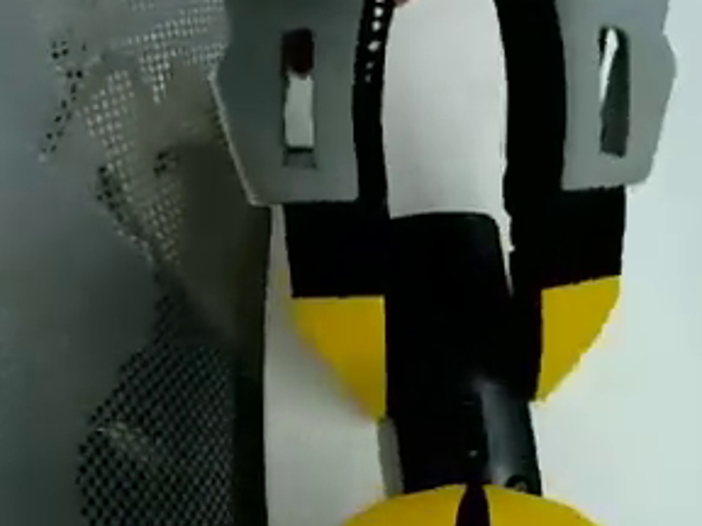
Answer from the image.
**Is the camera more than 40 centimetres away from the spot at <642, 269>? Reply YES or NO.**
NO

**Tell me the distance from the camera to the dark remote at pixel <459, 344>. No need to be exact. Spell it out.**
fifteen centimetres

**Depth estimate for the spot at <340, 76>, please. No need to be exact. Spell it out.**
ten centimetres

**Find the depth of the spot at <452, 468>. No need to be exact. Spell it out.**
fourteen centimetres

**In three-dimensional space, how far apart are the spot at <700, 196> and the dark remote at pixel <459, 344>? No need to be exact. Spell it out.**
twelve centimetres

**Report the depth value at the spot at <676, 512>. No need to be exact. Spell it out.**
thirteen centimetres

**Is the separation between the spot at <700, 196> and the camera under 10 centimetres? Reply YES or NO.**
NO

